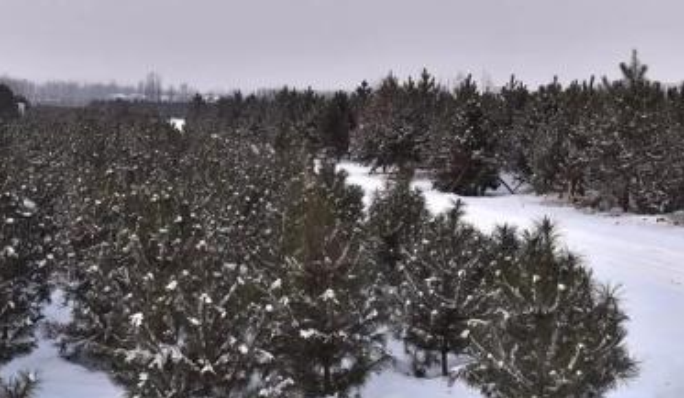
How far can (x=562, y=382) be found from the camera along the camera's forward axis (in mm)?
9004

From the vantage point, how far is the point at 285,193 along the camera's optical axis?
20131 millimetres

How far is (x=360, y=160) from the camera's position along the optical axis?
53331 mm

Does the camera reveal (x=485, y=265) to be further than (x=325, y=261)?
Yes

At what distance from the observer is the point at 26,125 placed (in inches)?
2353

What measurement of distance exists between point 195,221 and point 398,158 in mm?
34935

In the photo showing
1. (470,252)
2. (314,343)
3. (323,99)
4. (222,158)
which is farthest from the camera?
(323,99)

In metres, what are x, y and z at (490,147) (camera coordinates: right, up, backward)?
(7.46, 2.58, -39.73)

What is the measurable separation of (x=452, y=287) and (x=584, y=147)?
71.8 feet

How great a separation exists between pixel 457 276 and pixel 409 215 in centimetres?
378

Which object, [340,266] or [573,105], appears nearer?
[340,266]

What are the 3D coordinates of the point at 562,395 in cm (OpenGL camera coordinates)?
(253, -226, -914)

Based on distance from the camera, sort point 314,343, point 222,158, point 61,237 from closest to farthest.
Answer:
point 314,343 → point 61,237 → point 222,158

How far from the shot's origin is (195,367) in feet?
30.6

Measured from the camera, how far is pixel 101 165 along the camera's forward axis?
33138 mm

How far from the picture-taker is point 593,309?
32.0ft

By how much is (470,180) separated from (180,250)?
28802 millimetres

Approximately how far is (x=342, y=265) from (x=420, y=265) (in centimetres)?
336

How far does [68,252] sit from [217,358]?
9879mm

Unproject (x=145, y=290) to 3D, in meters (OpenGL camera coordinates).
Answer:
(-2.48, -1.16, -9.91)

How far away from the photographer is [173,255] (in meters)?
11.6

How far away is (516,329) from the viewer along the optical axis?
9.43 metres
